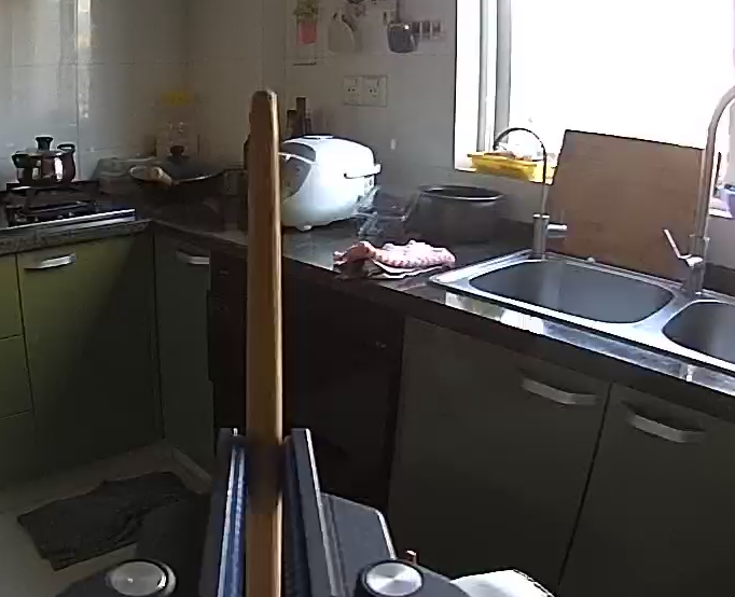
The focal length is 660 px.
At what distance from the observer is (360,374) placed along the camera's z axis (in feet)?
4.150

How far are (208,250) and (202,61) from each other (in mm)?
999

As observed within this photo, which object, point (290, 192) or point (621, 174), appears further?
point (290, 192)

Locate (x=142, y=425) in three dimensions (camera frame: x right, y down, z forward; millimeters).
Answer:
(-660, 381, 1870)

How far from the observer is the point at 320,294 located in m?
1.299

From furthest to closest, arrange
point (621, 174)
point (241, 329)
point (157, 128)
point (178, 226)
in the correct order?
point (157, 128) → point (178, 226) → point (241, 329) → point (621, 174)

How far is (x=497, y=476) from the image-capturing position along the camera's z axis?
108.5 cm

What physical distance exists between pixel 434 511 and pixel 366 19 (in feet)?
4.364

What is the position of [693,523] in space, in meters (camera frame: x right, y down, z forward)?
(0.479, 0.316, 0.835)

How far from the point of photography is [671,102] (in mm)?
1383

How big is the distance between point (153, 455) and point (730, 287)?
163.9 centimetres

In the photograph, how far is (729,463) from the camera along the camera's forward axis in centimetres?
78.8

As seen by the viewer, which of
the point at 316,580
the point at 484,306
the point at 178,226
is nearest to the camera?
the point at 316,580

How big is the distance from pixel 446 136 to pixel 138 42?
3.883 feet

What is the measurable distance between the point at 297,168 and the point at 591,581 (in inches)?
43.07

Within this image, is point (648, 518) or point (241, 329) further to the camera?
point (241, 329)

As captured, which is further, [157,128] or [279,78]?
[157,128]

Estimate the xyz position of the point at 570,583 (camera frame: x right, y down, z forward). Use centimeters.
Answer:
(35.4, 47.0, 100.6)

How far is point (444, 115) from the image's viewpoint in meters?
1.697

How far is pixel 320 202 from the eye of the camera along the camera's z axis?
1552 millimetres

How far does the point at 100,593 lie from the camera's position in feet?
0.237

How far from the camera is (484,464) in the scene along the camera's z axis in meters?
1.101

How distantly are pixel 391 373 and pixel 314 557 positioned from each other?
1.130m
